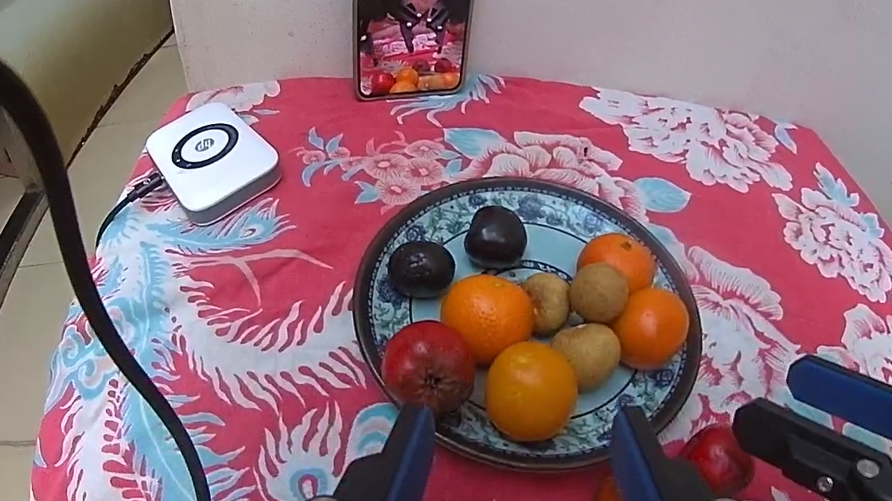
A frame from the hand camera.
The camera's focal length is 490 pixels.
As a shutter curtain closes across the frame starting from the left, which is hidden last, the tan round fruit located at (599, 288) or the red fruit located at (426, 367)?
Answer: The tan round fruit
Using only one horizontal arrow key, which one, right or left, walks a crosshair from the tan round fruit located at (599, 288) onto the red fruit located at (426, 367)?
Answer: Left
